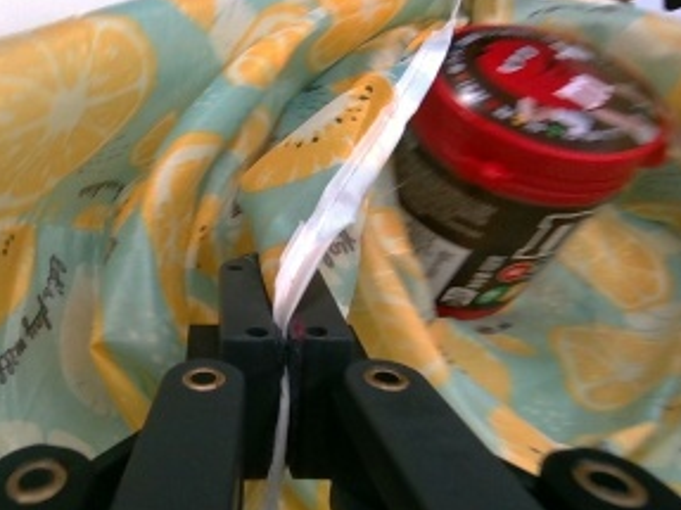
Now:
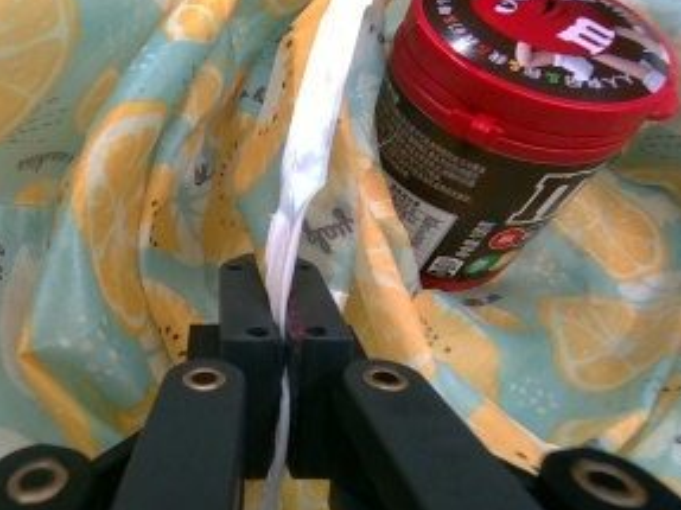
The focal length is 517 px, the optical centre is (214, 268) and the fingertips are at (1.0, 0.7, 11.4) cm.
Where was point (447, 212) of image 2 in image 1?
[460, 246]
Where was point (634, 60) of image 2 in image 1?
[627, 114]
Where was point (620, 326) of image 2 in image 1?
[626, 351]
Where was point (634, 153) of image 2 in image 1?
[637, 189]
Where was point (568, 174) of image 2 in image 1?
[571, 214]
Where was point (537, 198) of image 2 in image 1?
[544, 235]
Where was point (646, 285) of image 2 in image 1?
[650, 315]
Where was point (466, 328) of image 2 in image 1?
[479, 353]
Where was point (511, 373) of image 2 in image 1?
[523, 395]
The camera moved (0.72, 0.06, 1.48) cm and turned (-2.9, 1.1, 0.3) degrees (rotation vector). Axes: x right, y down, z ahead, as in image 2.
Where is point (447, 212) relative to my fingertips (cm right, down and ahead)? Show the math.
Match in image 1: (460, 246)
Lens distortion: small
Without the rotation = (460, 246) rotated by (2.9, -1.1, -0.3) degrees = (449, 219)
Disparity in y = 219 - 212 = 7 px, too small to triangulate
Depth by eye ~ 14.1 cm
Right of the camera = (x - centre x) * depth / focal length = (447 - 214) * 14.1 / 517 = 6.4 cm
Down from the camera = (y - centre y) * depth / focal length = (212 - 268) * 14.1 / 517 = -1.5 cm
From the fingertips = (right, down, depth) - fingertips = (6.4, -1.5, 14.1) - (1.0, 0.7, 11.4) = (5.4, -2.2, 2.7) cm
Is that point where the fingertips would close? no
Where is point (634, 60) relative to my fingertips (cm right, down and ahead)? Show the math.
Match in image 1: (627, 114)
Lens distortion: small
Without the rotation = (627, 114) rotated by (2.9, -1.1, -0.3) degrees = (617, 85)
Disparity in y = 85 - 60 = 25 px
Pixels from centre = 85 - 268 = -183 px
Depth = (focal length * move down - pixels from centre * move ahead) / disparity = (517 * 0.06 - (-183) * 1.48) / 25 = (31.02 - (-270.84)) / 25 = 301.86 / 25 = 12.1 cm
Right of the camera ~ 10.0 cm
Down from the camera ~ -4.9 cm
From the fingertips = (right, down, depth) - fingertips = (10.0, -4.9, 12.1) - (1.0, 0.7, 11.4) = (9.0, -5.6, 0.7) cm
Is that point where the fingertips would close? no
